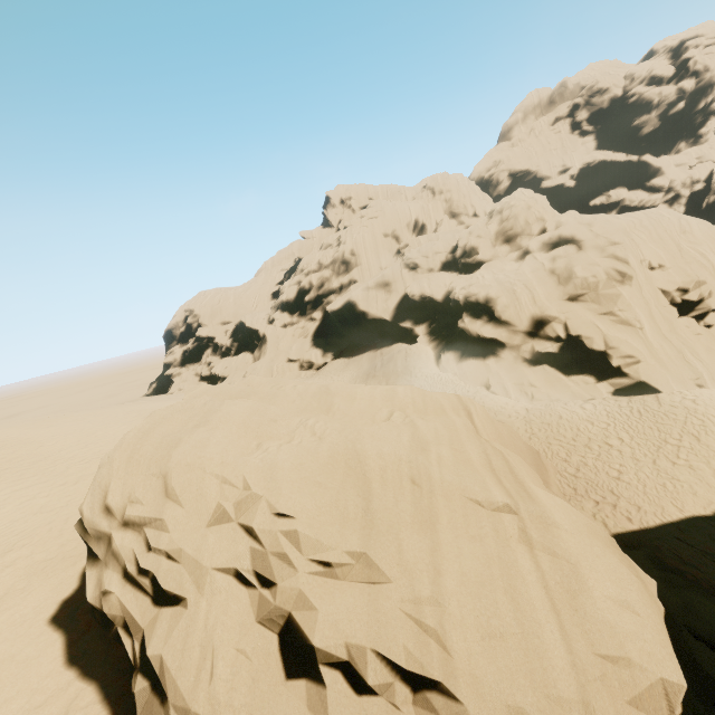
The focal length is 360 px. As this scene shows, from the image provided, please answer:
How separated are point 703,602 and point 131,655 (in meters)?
10.6

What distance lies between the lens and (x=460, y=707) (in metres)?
3.73

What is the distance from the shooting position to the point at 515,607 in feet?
13.9

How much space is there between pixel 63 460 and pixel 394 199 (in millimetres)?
51282

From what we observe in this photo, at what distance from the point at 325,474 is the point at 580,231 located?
25.2 meters

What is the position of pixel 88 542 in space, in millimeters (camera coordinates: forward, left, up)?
(5777, 4342, -2988)

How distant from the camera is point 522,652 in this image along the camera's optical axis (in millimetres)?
3920

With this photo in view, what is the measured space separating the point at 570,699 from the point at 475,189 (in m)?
70.3

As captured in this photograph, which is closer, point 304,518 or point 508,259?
point 304,518

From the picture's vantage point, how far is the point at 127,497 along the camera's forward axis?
18.2 ft

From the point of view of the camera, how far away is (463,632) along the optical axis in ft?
13.2

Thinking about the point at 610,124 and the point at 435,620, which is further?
the point at 610,124

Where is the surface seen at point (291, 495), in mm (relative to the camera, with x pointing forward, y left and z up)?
(4883, 908, -1884)

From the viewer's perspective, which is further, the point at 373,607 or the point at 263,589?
the point at 263,589

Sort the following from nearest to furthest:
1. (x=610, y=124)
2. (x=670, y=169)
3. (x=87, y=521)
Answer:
(x=87, y=521) → (x=670, y=169) → (x=610, y=124)

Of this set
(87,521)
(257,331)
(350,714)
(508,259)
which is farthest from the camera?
(257,331)

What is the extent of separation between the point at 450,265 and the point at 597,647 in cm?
3297

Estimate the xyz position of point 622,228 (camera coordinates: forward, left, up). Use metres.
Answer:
(21.64, -16.06, 7.81)

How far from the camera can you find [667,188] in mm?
54219

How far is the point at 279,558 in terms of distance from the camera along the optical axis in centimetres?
460

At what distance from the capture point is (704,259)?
64.3 feet

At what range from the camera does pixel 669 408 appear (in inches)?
564

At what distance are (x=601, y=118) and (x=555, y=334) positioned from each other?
2616 inches
